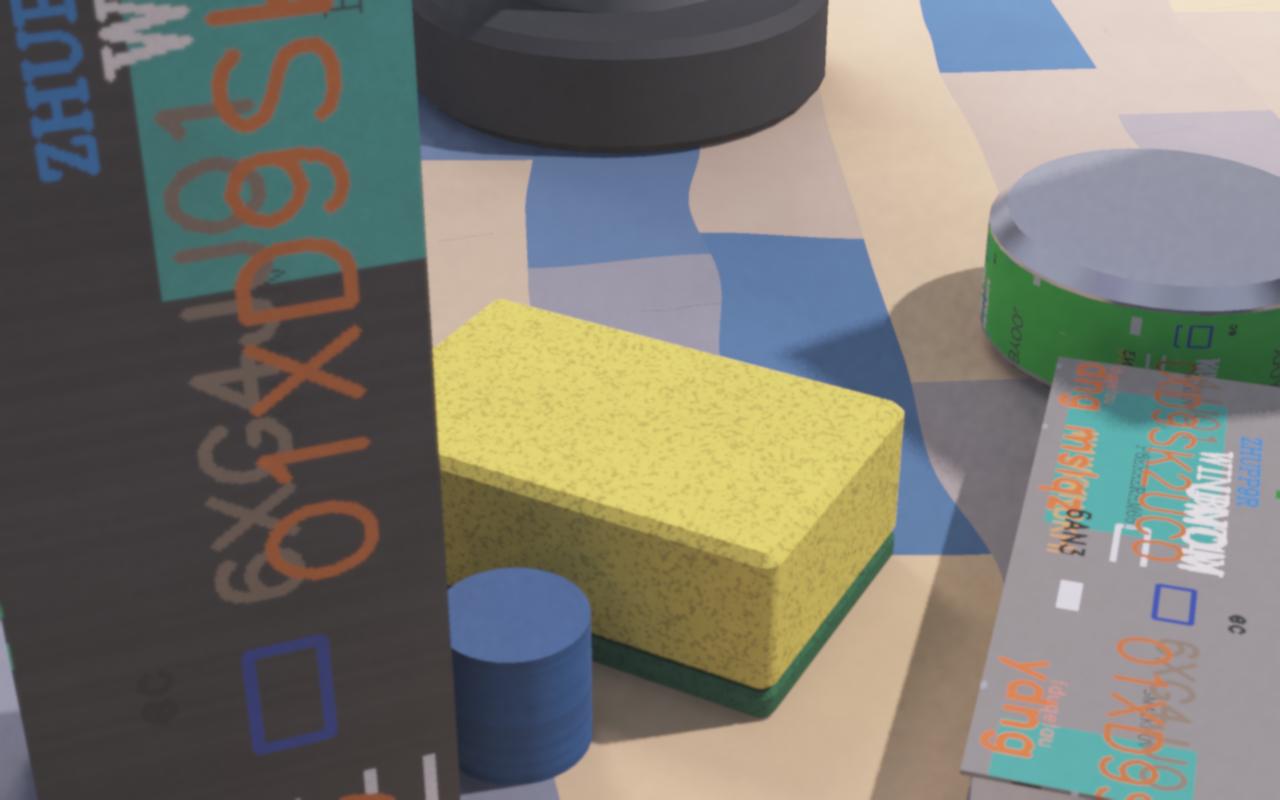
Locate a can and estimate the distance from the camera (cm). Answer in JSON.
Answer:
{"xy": [1137, 266], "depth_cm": 46.1}

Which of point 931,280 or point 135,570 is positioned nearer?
point 135,570

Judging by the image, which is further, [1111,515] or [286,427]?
[1111,515]

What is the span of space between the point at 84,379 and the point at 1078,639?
185mm

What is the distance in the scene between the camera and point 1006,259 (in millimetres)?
477

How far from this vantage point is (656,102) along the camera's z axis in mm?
590

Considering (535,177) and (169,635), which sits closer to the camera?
(169,635)

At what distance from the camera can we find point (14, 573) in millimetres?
276

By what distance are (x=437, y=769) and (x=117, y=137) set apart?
0.392 feet

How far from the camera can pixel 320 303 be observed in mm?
273

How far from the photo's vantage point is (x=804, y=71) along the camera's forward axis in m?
0.619

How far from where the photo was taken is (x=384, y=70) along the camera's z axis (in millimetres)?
260

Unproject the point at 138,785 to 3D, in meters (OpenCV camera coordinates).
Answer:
(-0.075, 0.058, 0.301)

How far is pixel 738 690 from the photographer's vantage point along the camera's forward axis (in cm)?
37.7

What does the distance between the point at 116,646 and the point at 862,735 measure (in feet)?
0.482

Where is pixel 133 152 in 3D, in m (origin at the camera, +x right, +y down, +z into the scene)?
(-0.064, -0.031, 0.253)

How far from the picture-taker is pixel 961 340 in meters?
0.503

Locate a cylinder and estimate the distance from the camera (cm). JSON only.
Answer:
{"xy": [520, 675], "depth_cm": 34.9}

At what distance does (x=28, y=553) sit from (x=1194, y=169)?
1.086 ft
